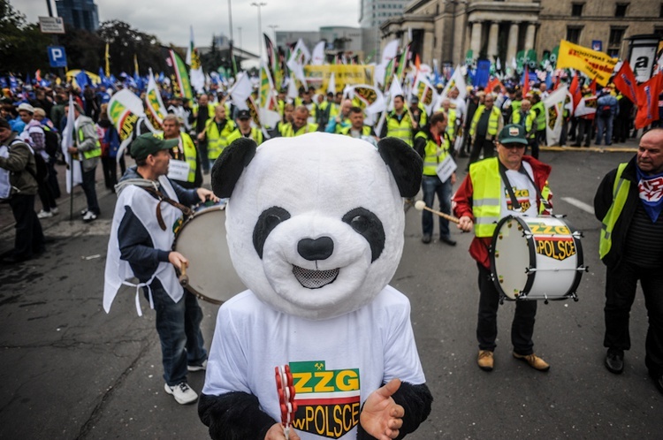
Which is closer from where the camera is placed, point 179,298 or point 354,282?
point 354,282

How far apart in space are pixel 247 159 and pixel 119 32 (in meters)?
52.0

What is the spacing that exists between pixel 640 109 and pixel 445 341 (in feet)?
16.6

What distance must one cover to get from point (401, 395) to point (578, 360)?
290cm

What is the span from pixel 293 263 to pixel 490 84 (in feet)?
50.3

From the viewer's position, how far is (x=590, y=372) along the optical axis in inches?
137

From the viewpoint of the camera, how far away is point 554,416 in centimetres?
302

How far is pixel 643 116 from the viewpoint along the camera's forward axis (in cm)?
596

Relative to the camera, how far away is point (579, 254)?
2.87 m

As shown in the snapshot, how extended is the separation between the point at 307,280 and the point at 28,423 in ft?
10.1

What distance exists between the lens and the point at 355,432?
1.56 m

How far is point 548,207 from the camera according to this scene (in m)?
3.46

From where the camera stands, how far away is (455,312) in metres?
4.46

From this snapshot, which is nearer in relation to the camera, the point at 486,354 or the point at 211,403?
the point at 211,403

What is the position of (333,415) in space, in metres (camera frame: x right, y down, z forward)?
(0.01, 0.71, 1.51)

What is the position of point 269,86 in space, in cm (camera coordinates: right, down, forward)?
(-149, -320, 995)

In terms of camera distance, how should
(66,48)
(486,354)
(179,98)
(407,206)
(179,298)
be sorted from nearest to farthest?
(179,298)
(486,354)
(407,206)
(179,98)
(66,48)

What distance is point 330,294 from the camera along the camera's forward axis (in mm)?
1336

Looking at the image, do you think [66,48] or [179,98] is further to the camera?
[66,48]

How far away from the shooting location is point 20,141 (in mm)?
5926

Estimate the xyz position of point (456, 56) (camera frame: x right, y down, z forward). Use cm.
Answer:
(1762, -2297, 5875)

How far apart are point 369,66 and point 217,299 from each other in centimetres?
1332

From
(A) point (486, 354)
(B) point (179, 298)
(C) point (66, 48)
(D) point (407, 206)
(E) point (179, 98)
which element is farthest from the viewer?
(C) point (66, 48)
